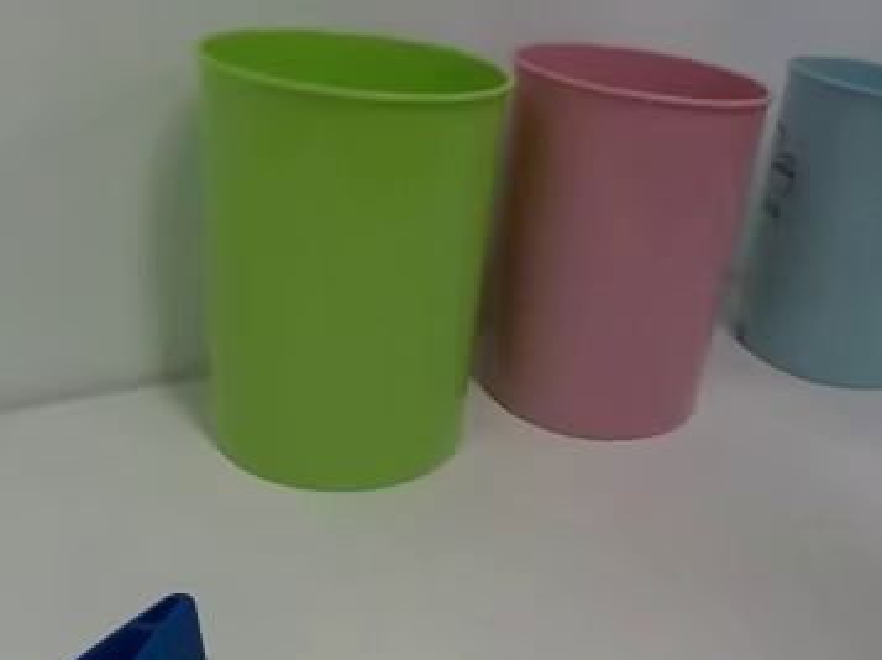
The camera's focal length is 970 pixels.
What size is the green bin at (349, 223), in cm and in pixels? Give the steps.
Real span ≈ 25.4 cm
Edges: (354, 35), (354, 488)
Apparent span = 488 - 35 = 453 px
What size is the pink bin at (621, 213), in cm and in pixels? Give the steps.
Real span ≈ 26.3 cm
Edges: (597, 435), (645, 53)
Apparent span = √((645 - 597)² + (435 - 53)²) = 385 px
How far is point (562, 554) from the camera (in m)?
0.497
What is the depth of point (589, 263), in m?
0.555
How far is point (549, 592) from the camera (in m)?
0.470
